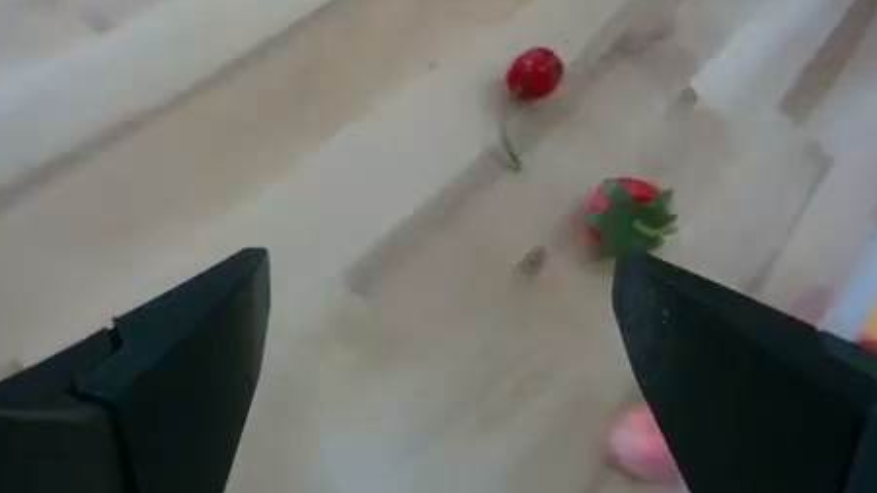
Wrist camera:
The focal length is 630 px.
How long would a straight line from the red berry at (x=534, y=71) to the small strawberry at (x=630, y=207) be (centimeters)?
7.3 centimeters
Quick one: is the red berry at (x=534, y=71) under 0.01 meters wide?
No
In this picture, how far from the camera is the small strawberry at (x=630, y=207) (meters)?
0.255 meters
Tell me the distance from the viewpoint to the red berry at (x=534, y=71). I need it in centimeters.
28.3 centimeters
